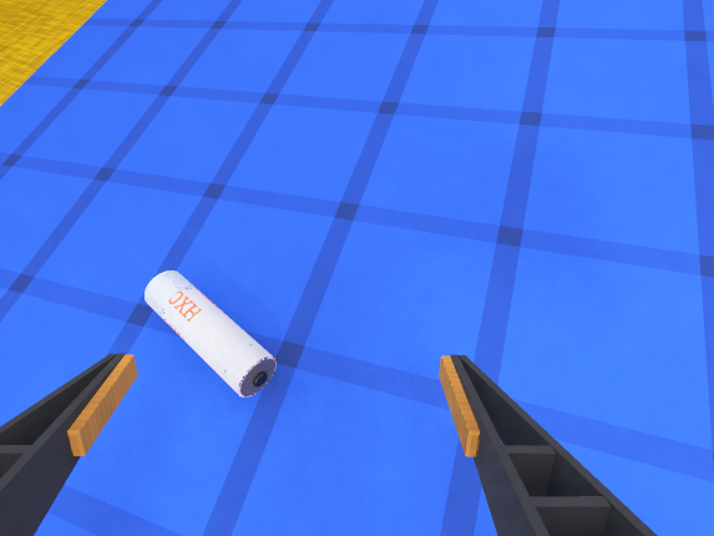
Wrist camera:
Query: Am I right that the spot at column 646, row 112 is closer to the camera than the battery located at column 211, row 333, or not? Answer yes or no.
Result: No.
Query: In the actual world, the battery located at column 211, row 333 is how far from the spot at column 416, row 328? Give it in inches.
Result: Roughly 2.4 in.
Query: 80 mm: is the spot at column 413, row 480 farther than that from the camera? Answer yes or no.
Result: Yes.
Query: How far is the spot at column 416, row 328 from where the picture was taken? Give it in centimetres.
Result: Roughly 14.5 cm.
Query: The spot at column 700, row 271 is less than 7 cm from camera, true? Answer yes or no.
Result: No.
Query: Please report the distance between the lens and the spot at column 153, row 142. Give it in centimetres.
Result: Roughly 21.2 cm.
